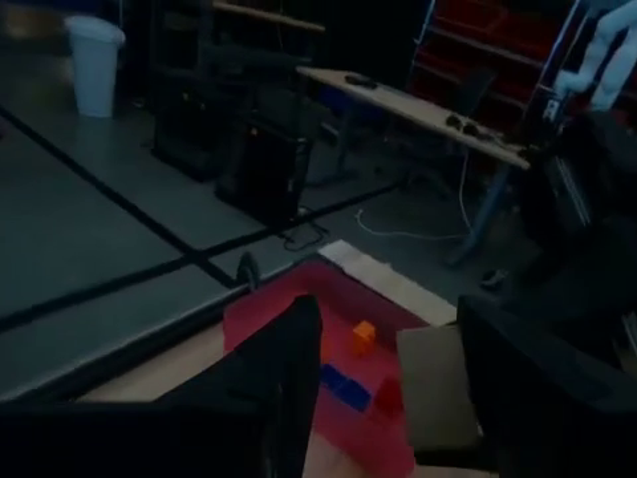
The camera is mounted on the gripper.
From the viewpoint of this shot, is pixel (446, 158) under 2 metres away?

no

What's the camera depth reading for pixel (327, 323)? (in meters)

0.60

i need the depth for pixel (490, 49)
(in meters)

3.46

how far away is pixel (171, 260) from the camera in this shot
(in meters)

2.08

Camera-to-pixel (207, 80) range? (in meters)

3.12

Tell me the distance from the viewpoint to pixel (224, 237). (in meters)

2.37

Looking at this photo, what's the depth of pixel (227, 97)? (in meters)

2.68

